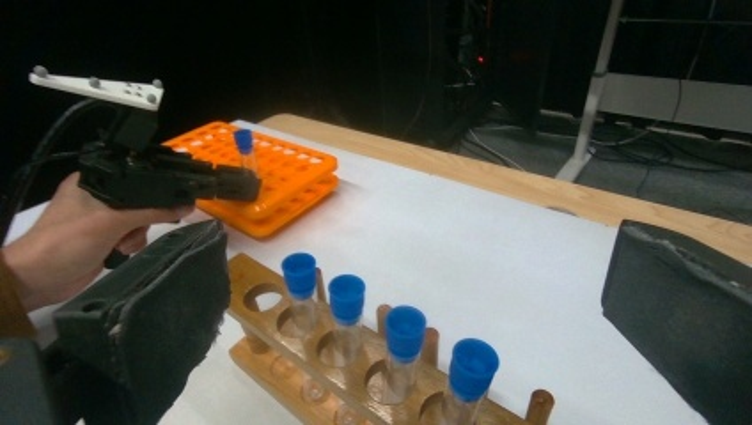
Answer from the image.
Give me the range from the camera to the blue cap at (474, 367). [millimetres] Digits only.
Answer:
139
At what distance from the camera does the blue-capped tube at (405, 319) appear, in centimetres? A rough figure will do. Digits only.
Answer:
15
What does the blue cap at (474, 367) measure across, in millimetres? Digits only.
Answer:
14
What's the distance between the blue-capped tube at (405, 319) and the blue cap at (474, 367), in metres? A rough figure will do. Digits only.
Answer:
0.03
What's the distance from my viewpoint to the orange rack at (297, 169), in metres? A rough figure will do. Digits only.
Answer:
0.43
